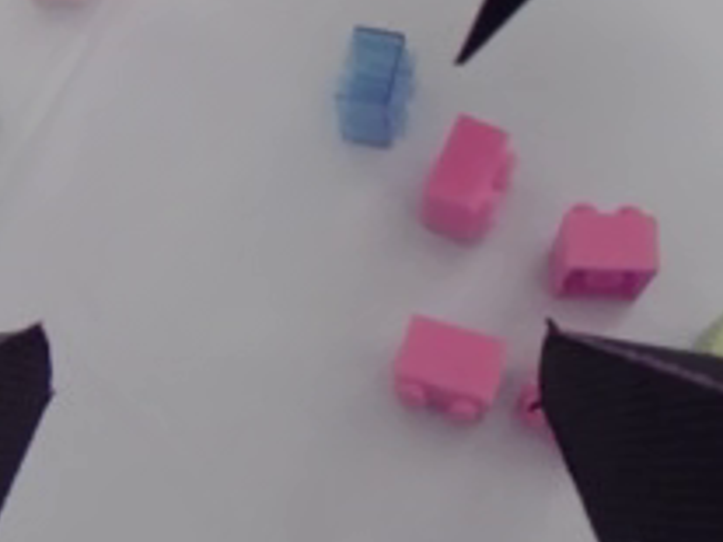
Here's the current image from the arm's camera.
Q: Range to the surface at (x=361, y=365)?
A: 270 mm
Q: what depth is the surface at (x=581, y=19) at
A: 311 mm
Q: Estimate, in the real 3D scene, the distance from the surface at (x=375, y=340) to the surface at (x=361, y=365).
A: 10 mm
